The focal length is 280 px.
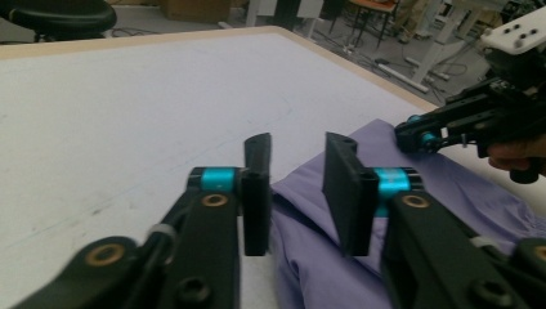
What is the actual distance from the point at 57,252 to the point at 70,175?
5.6 cm

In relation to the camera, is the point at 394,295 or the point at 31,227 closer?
the point at 394,295

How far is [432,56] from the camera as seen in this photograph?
2359mm

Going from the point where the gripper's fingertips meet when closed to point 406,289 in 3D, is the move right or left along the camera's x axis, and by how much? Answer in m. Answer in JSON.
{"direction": "right", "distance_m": 0.024}

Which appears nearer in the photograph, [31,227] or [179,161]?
[31,227]

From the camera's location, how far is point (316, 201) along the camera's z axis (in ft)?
0.692

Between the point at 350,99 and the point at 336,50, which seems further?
the point at 336,50

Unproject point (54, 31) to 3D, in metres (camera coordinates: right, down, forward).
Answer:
(-0.650, -0.365, 0.824)

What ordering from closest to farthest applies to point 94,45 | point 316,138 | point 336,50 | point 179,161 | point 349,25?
point 179,161, point 316,138, point 94,45, point 336,50, point 349,25

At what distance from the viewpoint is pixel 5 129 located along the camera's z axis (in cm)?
19.7

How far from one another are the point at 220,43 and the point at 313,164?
276mm

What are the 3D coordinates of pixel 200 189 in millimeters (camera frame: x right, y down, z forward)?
(-22, 11, 84)

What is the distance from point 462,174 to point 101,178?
0.335 metres

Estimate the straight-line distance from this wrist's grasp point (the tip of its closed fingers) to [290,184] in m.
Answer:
0.107

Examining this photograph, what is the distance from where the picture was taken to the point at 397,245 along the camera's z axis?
0.237ft

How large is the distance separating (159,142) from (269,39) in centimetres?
34.5

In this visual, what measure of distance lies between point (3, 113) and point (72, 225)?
12.4cm

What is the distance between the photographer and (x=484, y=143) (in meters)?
0.262

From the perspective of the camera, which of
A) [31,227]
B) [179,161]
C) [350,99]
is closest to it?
[31,227]

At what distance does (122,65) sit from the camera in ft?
0.996

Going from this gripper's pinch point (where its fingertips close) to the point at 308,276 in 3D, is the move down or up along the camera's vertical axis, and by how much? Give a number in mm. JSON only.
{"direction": "down", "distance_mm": 62}

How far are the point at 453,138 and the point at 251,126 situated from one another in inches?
7.57

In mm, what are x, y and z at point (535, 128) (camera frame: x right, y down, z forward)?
(225, -22, 238)

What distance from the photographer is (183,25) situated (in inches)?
87.40

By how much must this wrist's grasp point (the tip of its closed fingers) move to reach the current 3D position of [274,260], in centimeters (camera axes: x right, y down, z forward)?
(-0.9, 5.8, 5.9)

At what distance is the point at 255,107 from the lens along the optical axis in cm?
30.4

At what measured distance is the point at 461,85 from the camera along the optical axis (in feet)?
9.091
